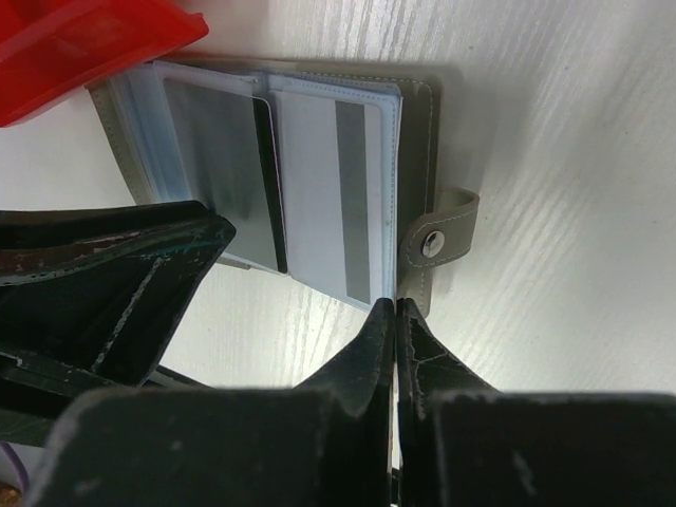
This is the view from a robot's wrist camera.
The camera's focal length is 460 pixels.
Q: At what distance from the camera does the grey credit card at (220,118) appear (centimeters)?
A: I'd say 18.4 centimeters.
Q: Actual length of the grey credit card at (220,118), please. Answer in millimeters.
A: Estimated 82 millimeters.
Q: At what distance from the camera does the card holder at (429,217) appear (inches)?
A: 6.5 inches.
